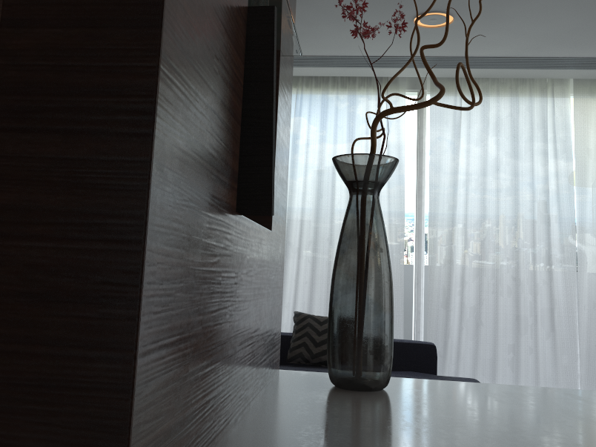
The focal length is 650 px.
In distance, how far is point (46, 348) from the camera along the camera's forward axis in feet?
1.27

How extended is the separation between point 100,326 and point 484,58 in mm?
4794

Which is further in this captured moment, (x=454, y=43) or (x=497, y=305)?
(x=497, y=305)

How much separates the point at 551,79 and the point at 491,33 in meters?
1.18

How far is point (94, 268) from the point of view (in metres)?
0.39

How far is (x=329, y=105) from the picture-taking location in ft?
17.8

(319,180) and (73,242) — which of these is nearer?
(73,242)

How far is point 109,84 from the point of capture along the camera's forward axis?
0.40m

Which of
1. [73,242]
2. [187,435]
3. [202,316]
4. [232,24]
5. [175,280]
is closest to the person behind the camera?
[73,242]

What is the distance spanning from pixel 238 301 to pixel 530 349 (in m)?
4.83

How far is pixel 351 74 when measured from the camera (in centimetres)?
526

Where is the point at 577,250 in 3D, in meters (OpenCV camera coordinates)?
(2.13, 0.20, 5.10)

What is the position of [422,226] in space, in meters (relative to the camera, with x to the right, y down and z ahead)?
(1.01, 0.02, 5.35)

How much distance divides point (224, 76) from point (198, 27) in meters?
0.10

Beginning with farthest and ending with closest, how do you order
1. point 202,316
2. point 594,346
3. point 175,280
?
1. point 594,346
2. point 202,316
3. point 175,280

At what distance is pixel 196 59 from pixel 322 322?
4.18 metres

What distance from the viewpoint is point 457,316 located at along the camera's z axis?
16.9 ft

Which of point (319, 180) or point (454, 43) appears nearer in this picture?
point (454, 43)

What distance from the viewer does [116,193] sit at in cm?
39

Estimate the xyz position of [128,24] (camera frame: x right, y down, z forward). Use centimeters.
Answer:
(-11, -12, 40)

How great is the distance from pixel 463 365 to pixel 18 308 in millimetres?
5065

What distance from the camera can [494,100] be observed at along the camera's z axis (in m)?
5.27

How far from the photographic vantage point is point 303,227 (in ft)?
17.6
